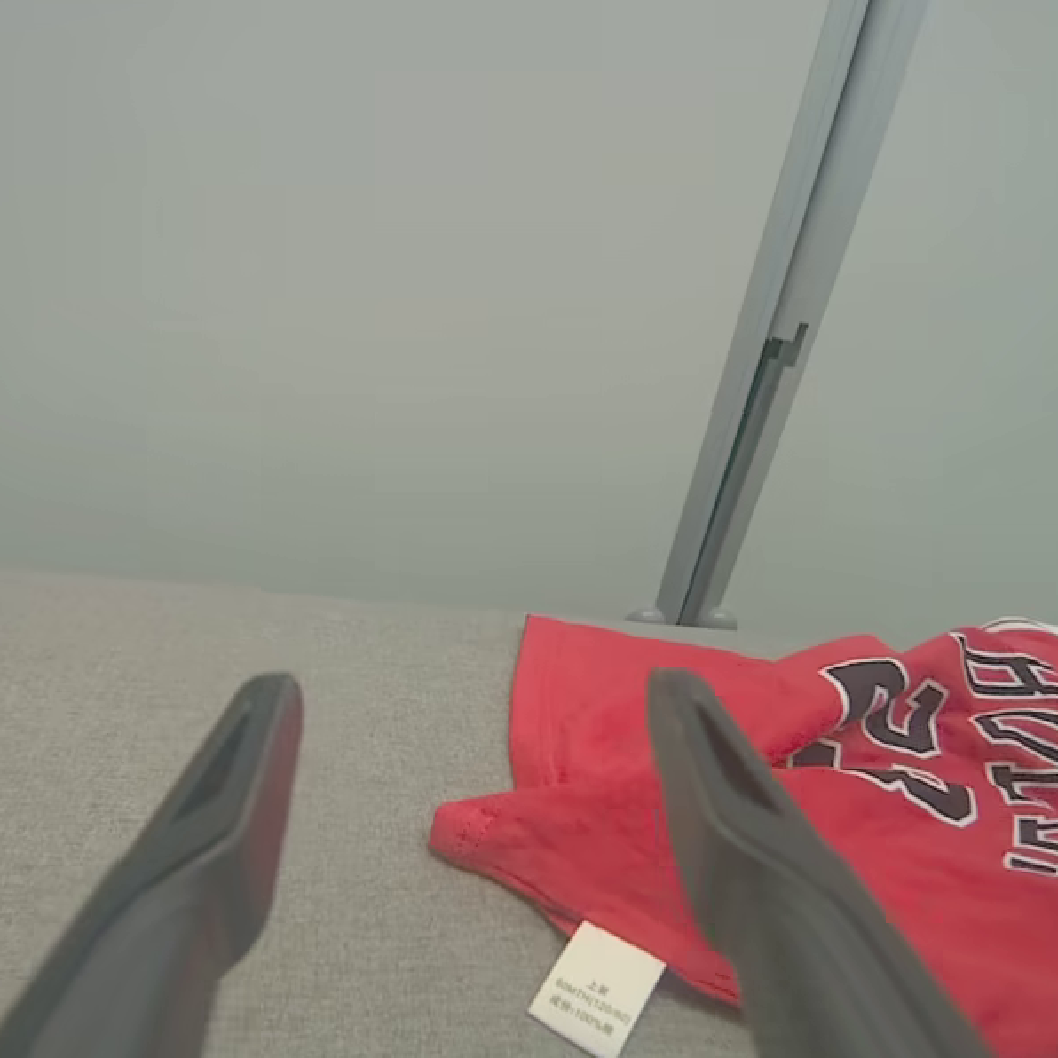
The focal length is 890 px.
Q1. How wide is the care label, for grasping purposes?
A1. 0.024 m

